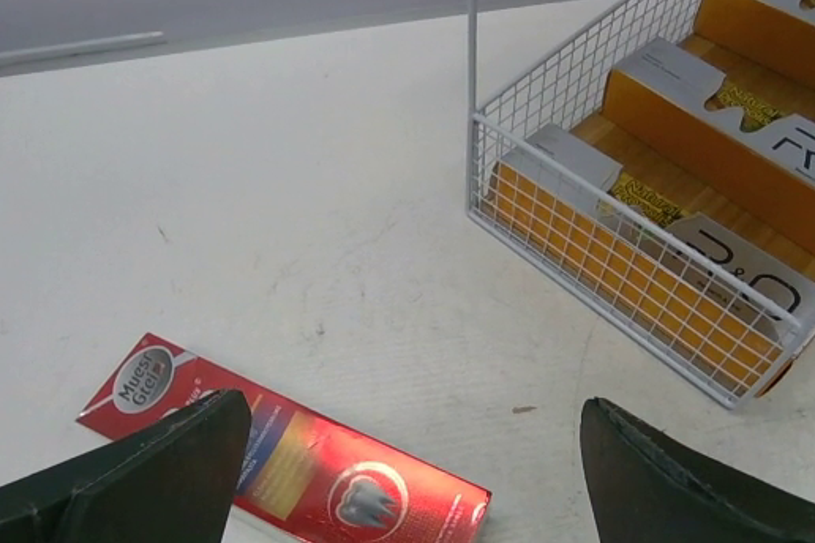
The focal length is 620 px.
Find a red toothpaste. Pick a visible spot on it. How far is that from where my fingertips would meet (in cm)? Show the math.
Where the fingertips would meet: pixel (411, 409), depth ~ 14.9 cm
Red toothpaste: pixel (310, 482), depth ~ 27.5 cm
Forward = object depth - fingertip depth = 27.5 - 14.9 = 12.6 cm
Right of the fingertips ~ -4.9 cm
Down from the fingertips ~ 4.7 cm
Distance = sqrt(forward**2 + right**2 + down**2) = sqrt(12.6**2 + (-4.9)**2 + 4.7**2) = 14.3 cm
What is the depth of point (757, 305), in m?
0.276
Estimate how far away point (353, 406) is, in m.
0.336
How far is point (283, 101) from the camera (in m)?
0.462
